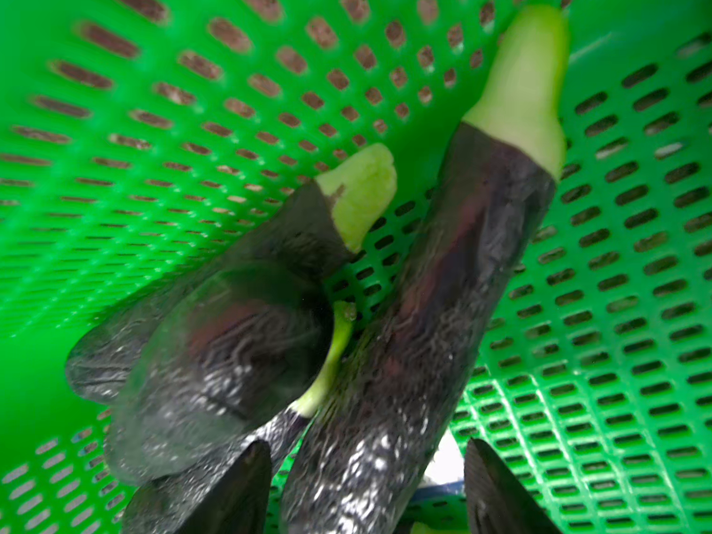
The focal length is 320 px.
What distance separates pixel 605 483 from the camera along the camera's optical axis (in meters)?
0.103

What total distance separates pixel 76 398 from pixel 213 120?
6.40 inches

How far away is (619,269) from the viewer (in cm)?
9.3

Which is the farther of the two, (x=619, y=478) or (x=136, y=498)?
(x=136, y=498)

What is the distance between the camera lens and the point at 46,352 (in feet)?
0.473

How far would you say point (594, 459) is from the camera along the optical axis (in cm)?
10.3

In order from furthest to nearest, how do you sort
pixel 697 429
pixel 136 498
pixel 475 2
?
pixel 136 498, pixel 697 429, pixel 475 2

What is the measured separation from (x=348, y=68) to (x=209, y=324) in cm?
6.4

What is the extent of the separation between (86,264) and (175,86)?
75 mm

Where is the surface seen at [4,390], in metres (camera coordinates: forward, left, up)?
(0.139, 0.150, -0.049)

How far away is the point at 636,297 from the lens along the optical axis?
0.092 meters

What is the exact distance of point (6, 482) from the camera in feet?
0.461

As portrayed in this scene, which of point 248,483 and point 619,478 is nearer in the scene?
point 248,483

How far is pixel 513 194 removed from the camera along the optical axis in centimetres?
7.6

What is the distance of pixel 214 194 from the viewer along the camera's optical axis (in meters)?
0.096

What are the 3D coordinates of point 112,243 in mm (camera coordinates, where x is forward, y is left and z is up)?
(99, 74, 7)

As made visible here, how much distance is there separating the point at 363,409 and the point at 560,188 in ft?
0.277

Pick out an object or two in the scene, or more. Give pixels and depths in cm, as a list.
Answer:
- eggplant (455, 275): 8.0 cm
